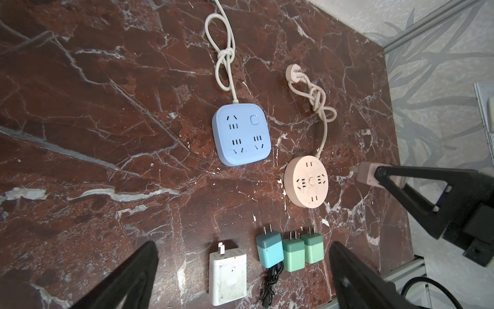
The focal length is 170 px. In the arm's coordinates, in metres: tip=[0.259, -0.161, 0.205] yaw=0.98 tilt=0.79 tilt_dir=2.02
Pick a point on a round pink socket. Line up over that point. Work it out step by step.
Round pink socket: pixel (307, 184)
Spot straight below the gripper: (185, 213)
Gap right in the image ≈ 0.231 m
Gap up in the image ≈ 0.044 m
Image right, in the arm's axes = (cos(yaw), sin(yaw)) = (cos(0.98), sin(0.98)) = (0.557, 0.830)
Image up, in the arm's axes = (-sin(yaw), cos(yaw)) = (-0.830, 0.557)
Move = gap right × image right + gap up × image up = 0.231 × (0.557, 0.830) + 0.044 × (-0.830, 0.557) = (0.092, 0.216) m
Goal = tip + move = (0.259, -0.161) + (0.092, 0.216) = (0.351, 0.055) m
Distance to move = √(0.092² + 0.216²) = 0.235 m
Already lined up (within 0.02 m)? 0.235 ≥ 0.02, so no
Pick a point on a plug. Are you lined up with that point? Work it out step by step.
Plug: pixel (367, 175)
Spot straight below the gripper: (185, 213)
Gap right in the image ≈ 0.200 m
Gap up in the image ≈ 0.050 m
Image right, in the arm's axes = (cos(yaw), sin(yaw)) = (cos(0.98), sin(0.98)) = (0.557, 0.830)
Image up, in the arm's axes = (-sin(yaw), cos(yaw)) = (-0.830, 0.557)
Move = gap right × image right + gap up × image up = 0.200 × (0.557, 0.830) + 0.050 × (-0.830, 0.557) = (0.070, 0.194) m
Goal = tip + move = (0.259, -0.161) + (0.070, 0.194) = (0.329, 0.033) m
Distance to move = √(0.070² + 0.194²) = 0.206 m
Lined up (within 0.02 m)? 0.206 ≥ 0.02, so no
